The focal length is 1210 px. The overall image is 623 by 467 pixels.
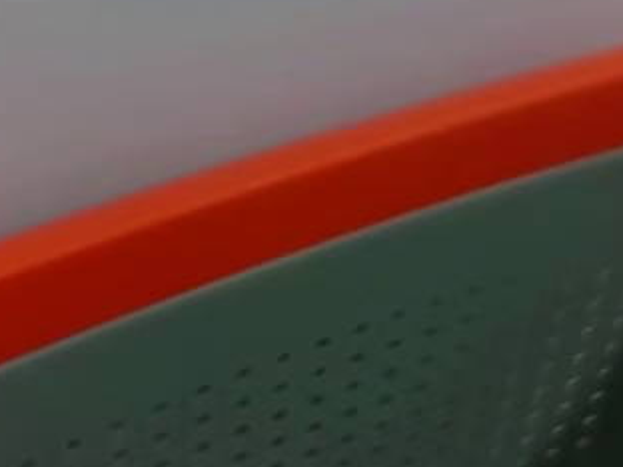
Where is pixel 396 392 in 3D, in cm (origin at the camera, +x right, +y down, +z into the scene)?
(2.0, 3.8, 29.6)

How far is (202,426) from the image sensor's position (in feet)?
0.865

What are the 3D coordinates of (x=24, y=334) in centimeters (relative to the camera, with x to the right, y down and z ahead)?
(-5.1, 1.8, 21.6)

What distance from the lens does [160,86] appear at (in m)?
0.243

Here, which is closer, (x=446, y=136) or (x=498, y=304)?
(x=446, y=136)

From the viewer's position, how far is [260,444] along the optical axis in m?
0.280

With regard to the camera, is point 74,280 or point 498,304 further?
point 498,304

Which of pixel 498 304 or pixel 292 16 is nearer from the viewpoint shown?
pixel 292 16

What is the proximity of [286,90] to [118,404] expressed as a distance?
7.5 centimetres

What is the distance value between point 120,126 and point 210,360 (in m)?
0.051

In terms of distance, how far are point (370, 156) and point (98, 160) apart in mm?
56

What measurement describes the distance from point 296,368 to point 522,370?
76 mm

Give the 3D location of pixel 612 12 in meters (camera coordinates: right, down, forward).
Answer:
(0.069, -0.051, 0.288)

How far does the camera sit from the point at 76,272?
0.700 ft

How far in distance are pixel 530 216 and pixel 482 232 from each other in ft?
0.043

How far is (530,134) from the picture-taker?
26.0cm

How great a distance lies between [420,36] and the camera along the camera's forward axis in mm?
268

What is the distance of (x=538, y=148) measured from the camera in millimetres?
265

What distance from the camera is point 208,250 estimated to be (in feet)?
0.750

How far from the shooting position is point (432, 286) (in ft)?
0.904

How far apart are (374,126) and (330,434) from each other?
0.086 meters
